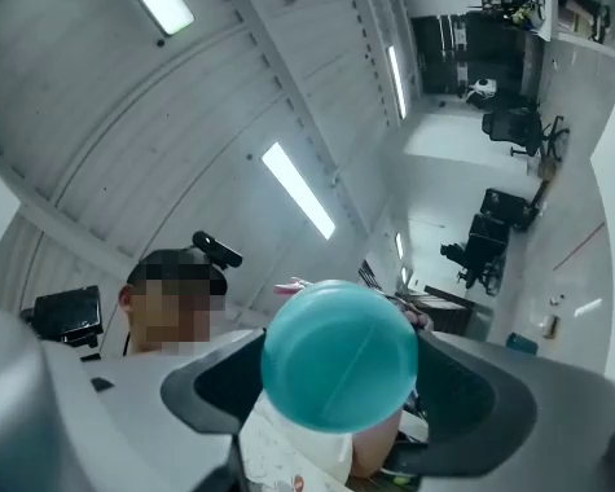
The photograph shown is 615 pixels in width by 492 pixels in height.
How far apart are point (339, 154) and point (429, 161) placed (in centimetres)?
153.7

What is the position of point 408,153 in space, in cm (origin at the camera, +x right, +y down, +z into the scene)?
(165.1, -156.3, 280.0)

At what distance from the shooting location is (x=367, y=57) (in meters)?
2.184

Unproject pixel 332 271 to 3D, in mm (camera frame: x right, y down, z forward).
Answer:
(406, 426, 3249)

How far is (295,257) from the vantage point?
8.249ft

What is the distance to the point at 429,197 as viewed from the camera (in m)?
3.238

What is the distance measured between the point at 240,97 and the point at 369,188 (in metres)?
2.573

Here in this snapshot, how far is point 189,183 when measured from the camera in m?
1.405

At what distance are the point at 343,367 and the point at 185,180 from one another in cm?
170.6

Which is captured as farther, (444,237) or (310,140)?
(444,237)

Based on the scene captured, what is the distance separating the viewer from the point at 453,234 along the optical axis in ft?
11.587

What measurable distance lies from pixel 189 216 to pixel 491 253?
434.4cm

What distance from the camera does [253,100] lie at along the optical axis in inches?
58.62

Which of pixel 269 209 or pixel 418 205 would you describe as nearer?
pixel 269 209

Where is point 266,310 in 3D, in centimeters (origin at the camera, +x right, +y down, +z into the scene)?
(-52.1, 78.9, 238.7)

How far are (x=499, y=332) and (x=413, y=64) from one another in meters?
5.184

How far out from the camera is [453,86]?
278.4cm

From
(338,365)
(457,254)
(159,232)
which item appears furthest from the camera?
(457,254)

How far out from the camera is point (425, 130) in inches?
111.86

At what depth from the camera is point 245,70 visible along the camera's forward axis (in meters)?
1.323

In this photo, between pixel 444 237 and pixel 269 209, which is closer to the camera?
pixel 269 209

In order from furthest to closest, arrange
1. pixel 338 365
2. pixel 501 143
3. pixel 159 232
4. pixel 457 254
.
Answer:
1. pixel 457 254
2. pixel 501 143
3. pixel 159 232
4. pixel 338 365

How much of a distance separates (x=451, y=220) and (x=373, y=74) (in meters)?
3.100
